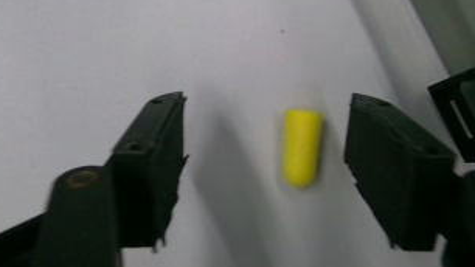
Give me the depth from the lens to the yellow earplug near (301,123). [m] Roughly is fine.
0.11 meters
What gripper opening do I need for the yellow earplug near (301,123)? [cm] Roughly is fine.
1 centimeter
